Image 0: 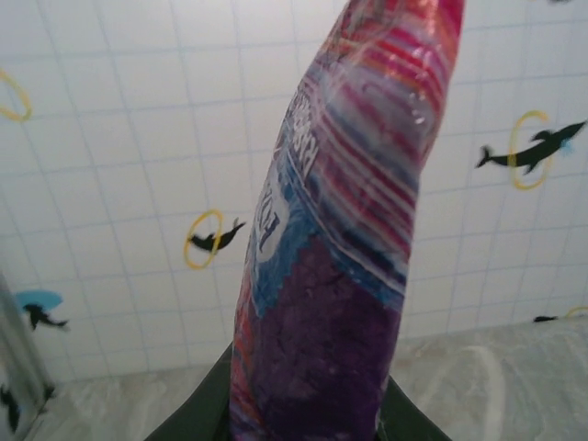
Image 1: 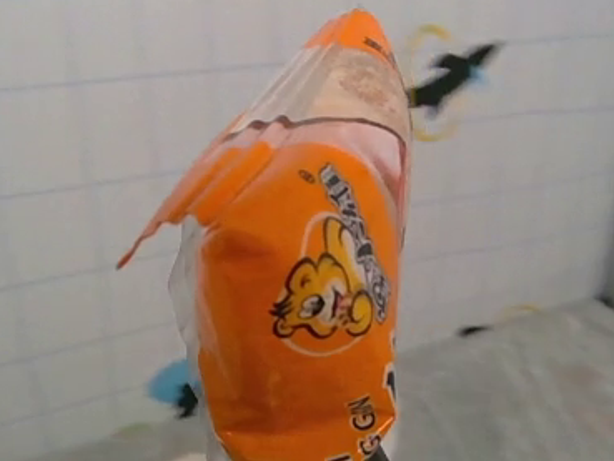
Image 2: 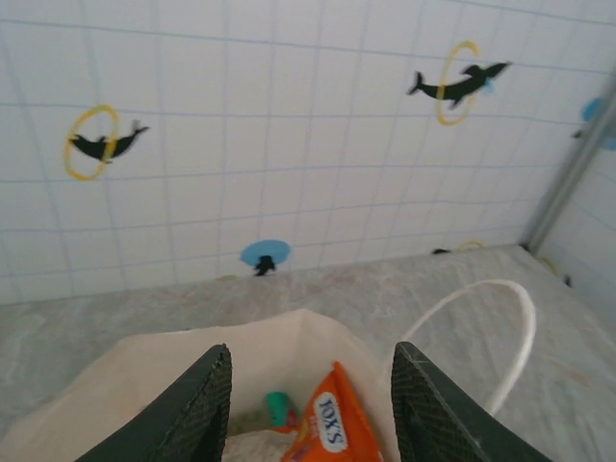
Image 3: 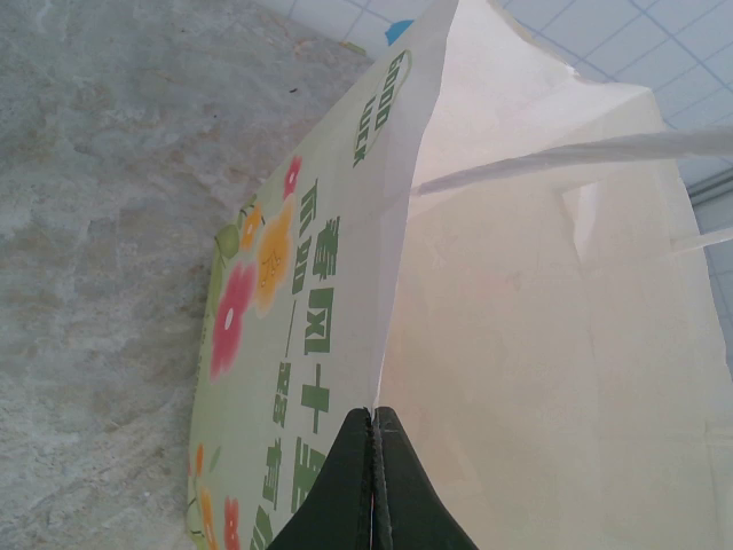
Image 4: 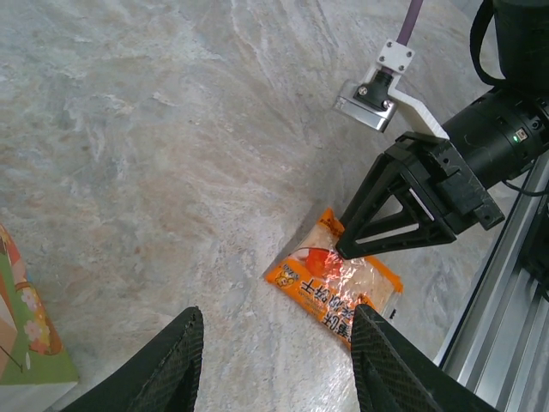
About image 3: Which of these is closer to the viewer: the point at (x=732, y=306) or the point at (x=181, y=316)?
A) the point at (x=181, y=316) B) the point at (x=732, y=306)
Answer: A
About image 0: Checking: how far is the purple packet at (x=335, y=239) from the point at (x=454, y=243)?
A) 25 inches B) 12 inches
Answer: A
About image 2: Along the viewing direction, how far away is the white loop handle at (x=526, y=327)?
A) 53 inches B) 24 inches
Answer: B
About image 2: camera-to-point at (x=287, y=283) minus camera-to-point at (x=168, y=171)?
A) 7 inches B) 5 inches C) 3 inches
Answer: B
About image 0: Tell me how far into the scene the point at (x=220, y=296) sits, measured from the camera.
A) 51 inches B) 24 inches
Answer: B
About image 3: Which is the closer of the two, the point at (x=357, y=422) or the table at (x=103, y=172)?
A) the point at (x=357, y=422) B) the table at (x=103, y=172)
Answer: A
